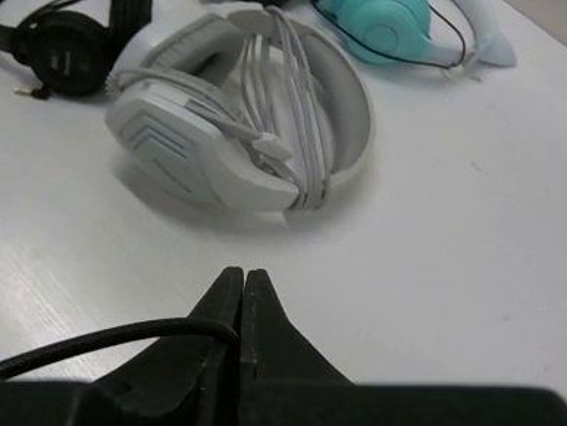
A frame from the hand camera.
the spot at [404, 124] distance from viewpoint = 55.8 cm
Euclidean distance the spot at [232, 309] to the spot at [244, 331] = 1.2 cm
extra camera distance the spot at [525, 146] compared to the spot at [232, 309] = 46.8 cm
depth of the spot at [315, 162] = 43.5 cm
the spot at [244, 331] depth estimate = 9.9 cm
